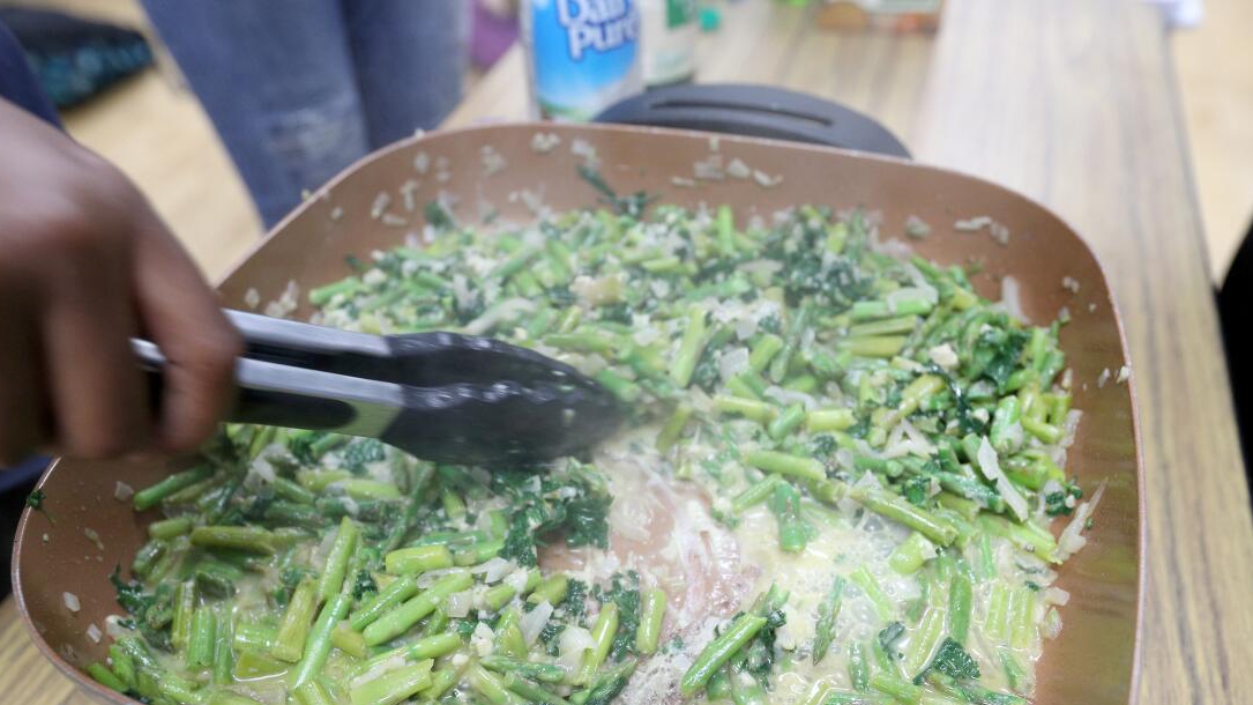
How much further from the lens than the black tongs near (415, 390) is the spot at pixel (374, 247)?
0.135 m.
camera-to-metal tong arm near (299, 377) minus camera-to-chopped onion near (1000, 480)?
-0.077 m.
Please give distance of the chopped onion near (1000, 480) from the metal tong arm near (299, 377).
0.240 m.
